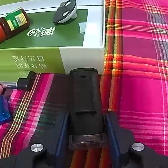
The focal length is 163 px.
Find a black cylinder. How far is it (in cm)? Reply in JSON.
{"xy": [85, 102], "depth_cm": 11.9}
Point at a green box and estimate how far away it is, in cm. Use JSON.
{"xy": [44, 59], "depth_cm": 14.7}
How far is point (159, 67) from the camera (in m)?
0.159
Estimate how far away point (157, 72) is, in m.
0.154
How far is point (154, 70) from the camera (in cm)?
15.6
